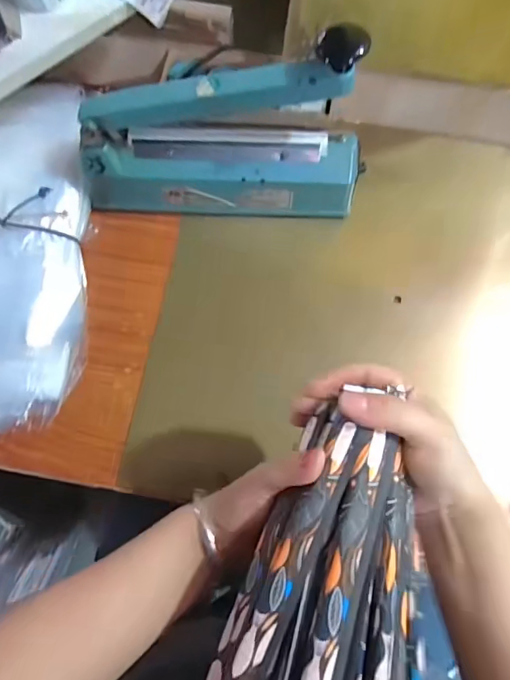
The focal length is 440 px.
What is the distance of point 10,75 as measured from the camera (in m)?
0.452

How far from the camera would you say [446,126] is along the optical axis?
0.579 m

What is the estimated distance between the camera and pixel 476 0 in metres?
0.424

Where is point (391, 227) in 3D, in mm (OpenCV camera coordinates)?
(193, -160, 629)

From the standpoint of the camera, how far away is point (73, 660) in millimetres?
278

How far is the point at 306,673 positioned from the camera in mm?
237

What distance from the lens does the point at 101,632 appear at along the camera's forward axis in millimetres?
286

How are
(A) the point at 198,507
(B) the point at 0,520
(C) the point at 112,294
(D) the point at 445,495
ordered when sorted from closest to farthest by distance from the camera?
1. (D) the point at 445,495
2. (A) the point at 198,507
3. (C) the point at 112,294
4. (B) the point at 0,520

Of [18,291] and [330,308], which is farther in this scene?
[330,308]

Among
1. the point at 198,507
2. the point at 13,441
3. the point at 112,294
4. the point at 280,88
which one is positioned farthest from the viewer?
the point at 112,294

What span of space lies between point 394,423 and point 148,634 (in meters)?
0.219

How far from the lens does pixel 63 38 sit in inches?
18.35

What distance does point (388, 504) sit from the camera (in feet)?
0.875

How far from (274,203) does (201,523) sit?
35.6cm

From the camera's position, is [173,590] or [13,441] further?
[13,441]

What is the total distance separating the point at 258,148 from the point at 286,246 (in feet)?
0.659

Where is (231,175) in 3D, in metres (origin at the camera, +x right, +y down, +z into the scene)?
(-0.026, -0.179, 0.483)

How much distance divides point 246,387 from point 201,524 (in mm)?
355

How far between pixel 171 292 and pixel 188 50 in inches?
11.47

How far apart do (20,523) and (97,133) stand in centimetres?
53.7

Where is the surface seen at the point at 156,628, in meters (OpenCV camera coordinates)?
(-0.067, 0.197, 0.304)

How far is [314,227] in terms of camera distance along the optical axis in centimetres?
64.9

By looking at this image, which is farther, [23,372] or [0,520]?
[0,520]
